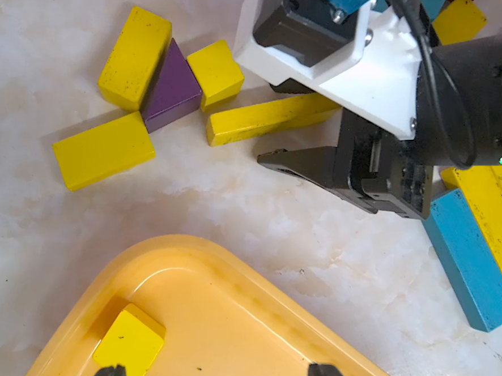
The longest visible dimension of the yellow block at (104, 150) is 5.9 cm.
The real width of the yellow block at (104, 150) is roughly 3.1 cm.
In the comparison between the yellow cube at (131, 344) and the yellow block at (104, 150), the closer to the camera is the yellow cube.
